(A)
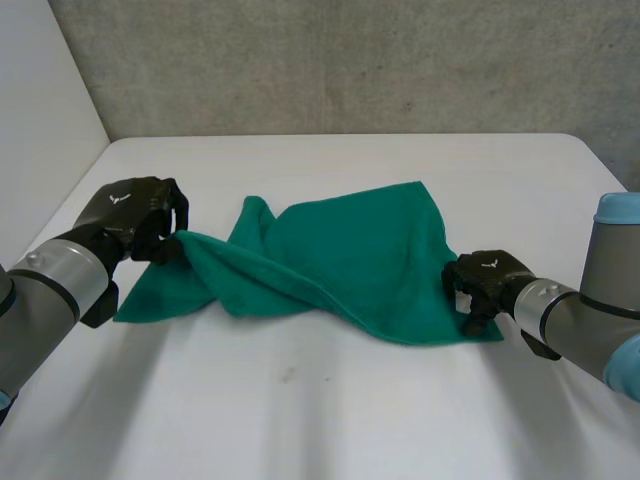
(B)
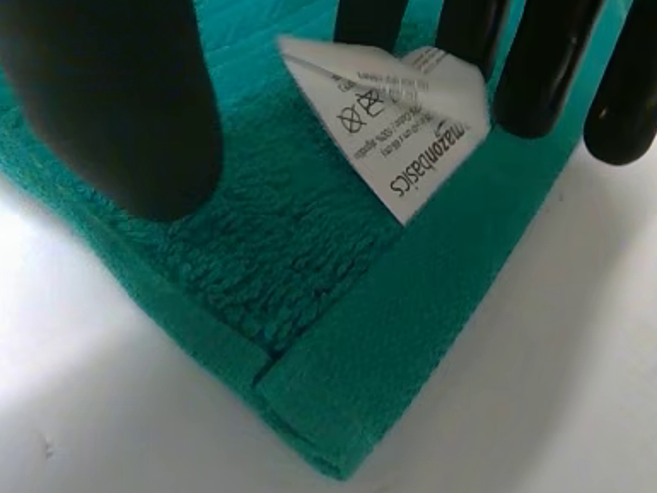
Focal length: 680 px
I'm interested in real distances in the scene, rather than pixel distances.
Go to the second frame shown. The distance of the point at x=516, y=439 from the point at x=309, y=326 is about 1.6 in.
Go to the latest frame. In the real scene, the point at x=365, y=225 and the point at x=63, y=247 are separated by 2.2 in, point to point.
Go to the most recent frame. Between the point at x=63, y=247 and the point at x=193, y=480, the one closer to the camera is the point at x=193, y=480.
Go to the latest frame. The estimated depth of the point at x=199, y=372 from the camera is 4.6 in.
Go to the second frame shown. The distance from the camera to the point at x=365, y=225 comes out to 5.2 in.
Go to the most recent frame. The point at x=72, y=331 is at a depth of 4.6 in.
